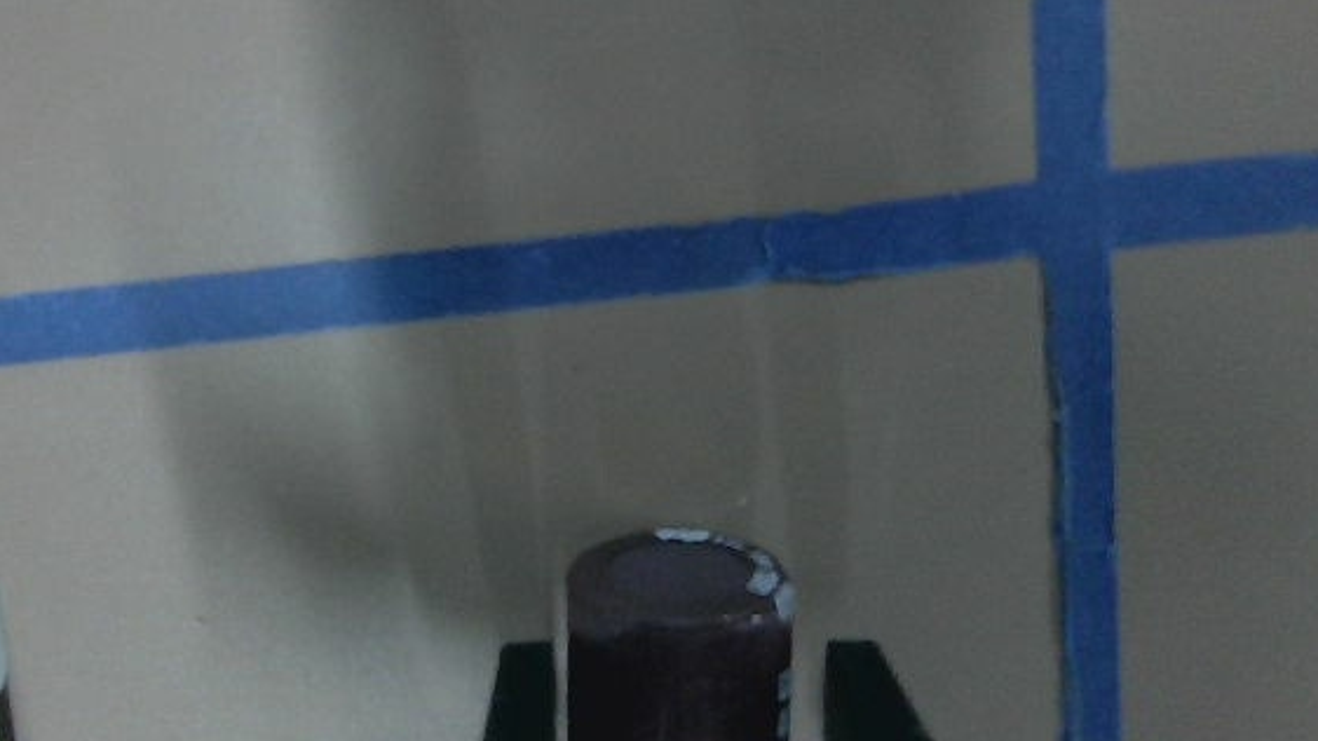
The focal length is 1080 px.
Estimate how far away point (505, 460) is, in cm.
15.9
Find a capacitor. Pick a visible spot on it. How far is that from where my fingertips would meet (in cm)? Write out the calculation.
Where the fingertips would meet: pixel (686, 707), depth ≈ 16.0 cm
Capacitor: pixel (681, 613), depth ≈ 13.8 cm
Forward = object depth - fingertip depth = 13.8 - 16.0 = -2.2 cm
Right of the fingertips ≈ -0.2 cm
Down from the fingertips ≈ -2.0 cm
Straight-line distance = √(forward² + right² + down²) = √((-2.2)² + (-0.2)² + (-2.0)²) = 3.0 cm
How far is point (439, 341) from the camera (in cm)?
15.6
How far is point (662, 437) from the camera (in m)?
0.158
